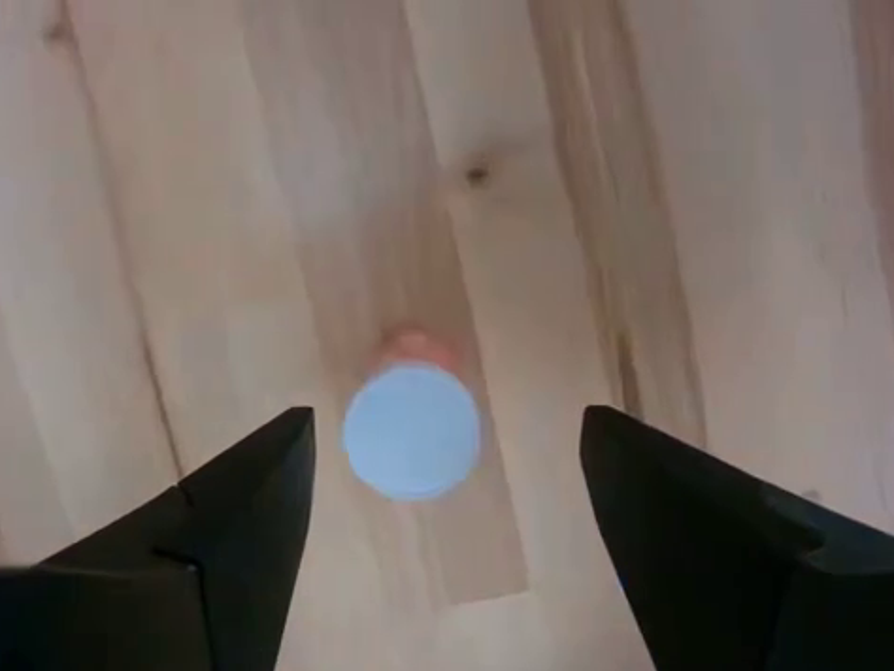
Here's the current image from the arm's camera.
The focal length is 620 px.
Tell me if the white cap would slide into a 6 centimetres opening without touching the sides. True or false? True.
